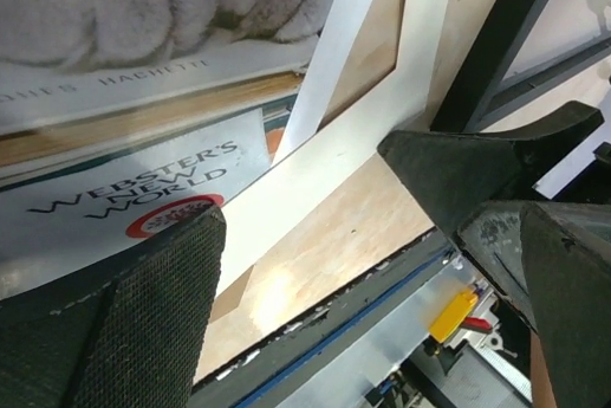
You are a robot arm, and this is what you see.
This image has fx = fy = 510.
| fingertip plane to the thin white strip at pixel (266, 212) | 16 mm |
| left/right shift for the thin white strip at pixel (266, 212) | left by 36 mm |
